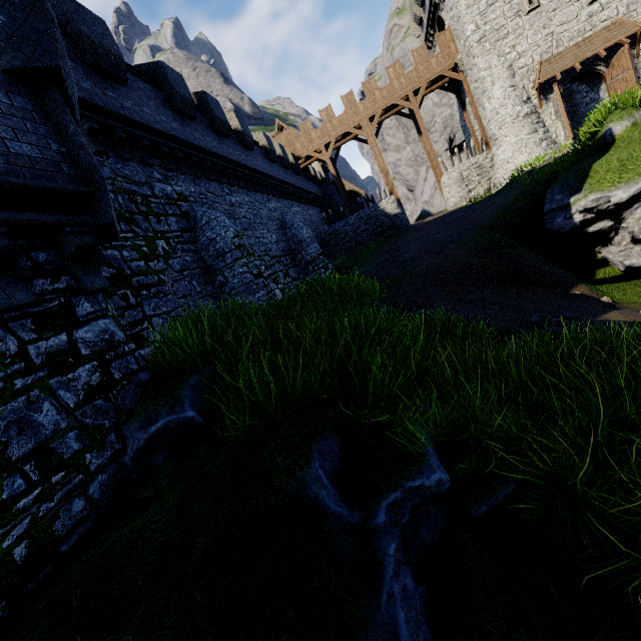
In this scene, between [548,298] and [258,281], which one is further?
[258,281]

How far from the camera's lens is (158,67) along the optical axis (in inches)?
501

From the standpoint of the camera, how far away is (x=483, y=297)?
32.3 ft

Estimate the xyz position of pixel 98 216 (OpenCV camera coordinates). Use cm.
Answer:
(-313, -146, 452)

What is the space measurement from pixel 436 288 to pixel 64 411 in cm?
1054

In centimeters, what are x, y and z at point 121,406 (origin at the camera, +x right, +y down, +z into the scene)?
(-266, 115, 429)

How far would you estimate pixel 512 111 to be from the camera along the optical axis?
843 inches

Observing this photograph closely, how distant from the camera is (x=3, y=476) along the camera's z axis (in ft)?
9.93

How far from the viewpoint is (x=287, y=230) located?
21750mm

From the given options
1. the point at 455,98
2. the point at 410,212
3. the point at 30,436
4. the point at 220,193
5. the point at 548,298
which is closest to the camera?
the point at 30,436

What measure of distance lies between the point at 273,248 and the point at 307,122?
1583cm

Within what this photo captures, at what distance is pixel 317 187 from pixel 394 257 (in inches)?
861

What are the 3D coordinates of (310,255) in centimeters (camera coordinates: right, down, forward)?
(-65, -440, 2181)

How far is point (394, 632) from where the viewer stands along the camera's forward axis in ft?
6.49

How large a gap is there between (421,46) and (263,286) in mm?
25002

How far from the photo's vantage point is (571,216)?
11.5 m

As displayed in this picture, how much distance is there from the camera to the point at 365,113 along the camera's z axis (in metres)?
26.6

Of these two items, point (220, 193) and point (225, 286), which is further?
point (220, 193)

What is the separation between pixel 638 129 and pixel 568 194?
10.3 feet

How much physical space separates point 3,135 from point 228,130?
15359 mm

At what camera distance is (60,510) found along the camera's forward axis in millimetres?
3312

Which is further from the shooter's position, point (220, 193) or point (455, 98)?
point (455, 98)

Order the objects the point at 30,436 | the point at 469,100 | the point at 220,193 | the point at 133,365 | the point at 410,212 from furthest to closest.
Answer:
the point at 410,212, the point at 469,100, the point at 220,193, the point at 133,365, the point at 30,436
